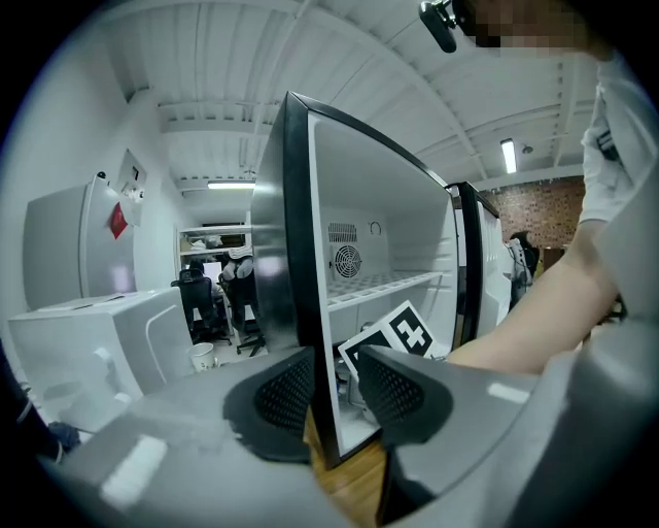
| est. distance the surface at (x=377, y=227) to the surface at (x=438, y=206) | 7 inches |
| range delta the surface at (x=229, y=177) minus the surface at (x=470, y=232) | 90 inches |
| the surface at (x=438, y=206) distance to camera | 13 inches |
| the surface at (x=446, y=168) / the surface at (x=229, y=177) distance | 182 inches |
